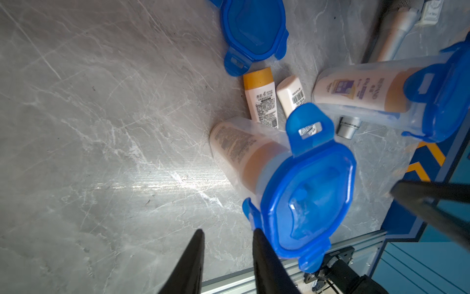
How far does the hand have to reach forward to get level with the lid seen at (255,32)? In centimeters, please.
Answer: 17.6 centimeters
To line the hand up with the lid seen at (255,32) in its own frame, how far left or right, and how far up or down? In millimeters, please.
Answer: right by 32 millimeters, up by 112 millimeters
